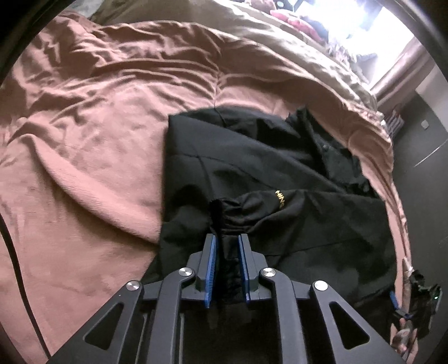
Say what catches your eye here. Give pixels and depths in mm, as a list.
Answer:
- bed [84,126]: 169 mm

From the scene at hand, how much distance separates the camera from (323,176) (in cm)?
27.0

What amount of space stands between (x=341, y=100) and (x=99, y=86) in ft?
2.08

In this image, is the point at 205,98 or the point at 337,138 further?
the point at 337,138

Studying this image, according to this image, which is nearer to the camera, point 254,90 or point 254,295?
point 254,295

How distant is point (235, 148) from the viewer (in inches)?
7.84

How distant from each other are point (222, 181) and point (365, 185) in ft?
1.24

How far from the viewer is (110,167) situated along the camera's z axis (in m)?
0.17

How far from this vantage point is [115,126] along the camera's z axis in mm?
189

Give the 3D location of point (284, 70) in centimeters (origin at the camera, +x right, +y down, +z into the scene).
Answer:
(15.0, -31.1, 33.6)

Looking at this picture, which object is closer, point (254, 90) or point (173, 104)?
point (173, 104)

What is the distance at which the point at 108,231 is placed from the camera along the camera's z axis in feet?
0.45

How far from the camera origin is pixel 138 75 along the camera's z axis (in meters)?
0.24

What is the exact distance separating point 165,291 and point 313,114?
48.9cm

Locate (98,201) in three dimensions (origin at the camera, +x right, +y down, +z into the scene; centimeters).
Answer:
(-12.7, 0.8, 13.9)

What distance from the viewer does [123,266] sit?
0.13 metres

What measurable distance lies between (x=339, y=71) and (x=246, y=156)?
0.83 m

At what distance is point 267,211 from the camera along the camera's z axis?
0.17 m
